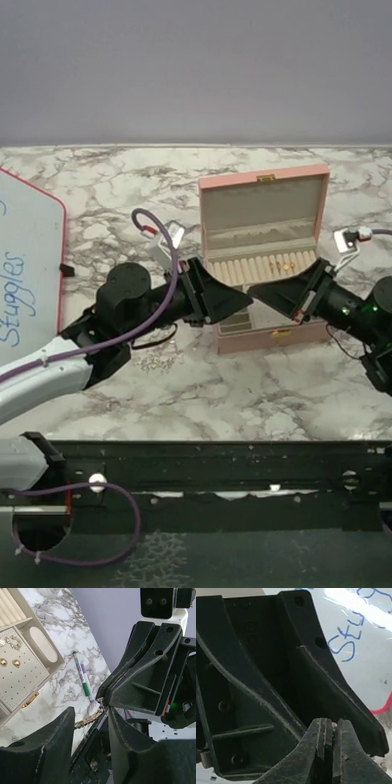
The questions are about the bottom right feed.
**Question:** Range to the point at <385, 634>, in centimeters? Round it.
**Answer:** 53 centimeters

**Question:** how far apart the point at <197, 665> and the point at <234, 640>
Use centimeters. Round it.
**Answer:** 3 centimeters

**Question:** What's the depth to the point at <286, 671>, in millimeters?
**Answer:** 224 millimeters

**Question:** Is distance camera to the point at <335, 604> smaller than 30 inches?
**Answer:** Yes

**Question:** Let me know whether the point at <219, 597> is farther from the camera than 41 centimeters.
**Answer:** No

